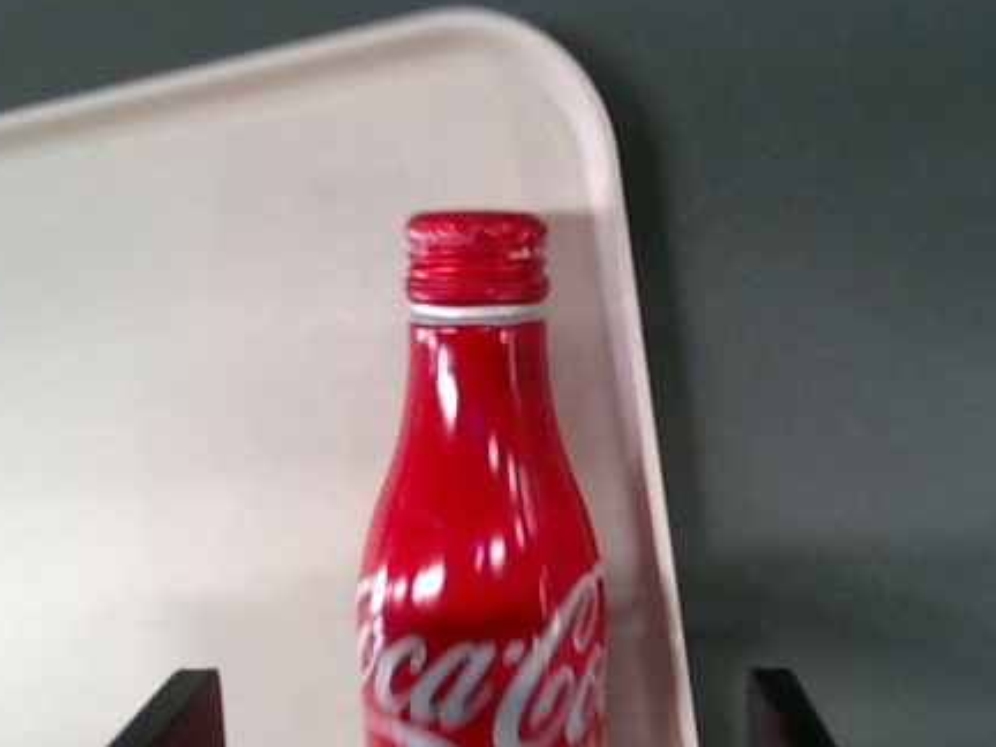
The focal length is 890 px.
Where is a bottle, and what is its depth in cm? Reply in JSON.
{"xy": [483, 577], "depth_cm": 16.8}
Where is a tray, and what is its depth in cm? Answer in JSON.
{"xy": [93, 328], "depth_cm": 23.7}
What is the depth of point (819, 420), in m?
0.201
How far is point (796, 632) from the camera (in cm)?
21.0
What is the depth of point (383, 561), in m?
0.177
